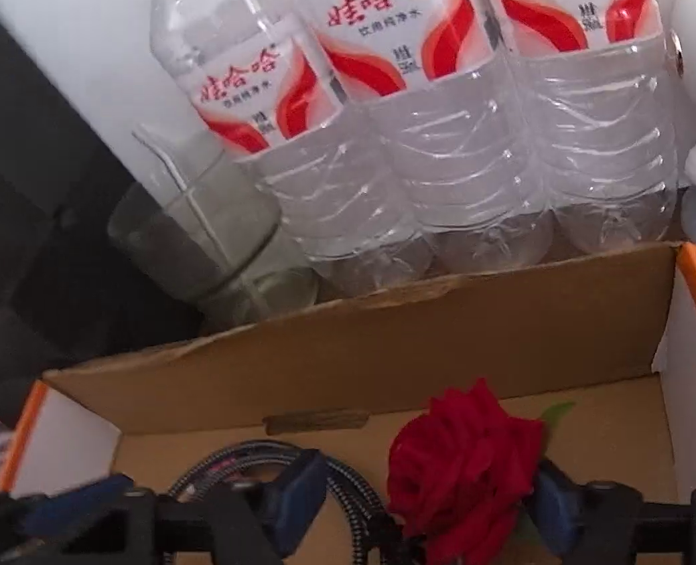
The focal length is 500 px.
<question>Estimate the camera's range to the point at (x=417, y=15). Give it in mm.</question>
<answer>148 mm</answer>
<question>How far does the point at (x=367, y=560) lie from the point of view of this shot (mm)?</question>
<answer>165 mm</answer>
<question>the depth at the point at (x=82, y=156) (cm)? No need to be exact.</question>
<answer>27 cm</answer>
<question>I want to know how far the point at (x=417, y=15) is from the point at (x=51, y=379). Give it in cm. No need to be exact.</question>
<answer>26 cm</answer>
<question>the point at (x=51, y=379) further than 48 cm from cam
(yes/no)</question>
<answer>no</answer>
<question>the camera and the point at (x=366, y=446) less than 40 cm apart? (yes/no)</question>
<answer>yes</answer>
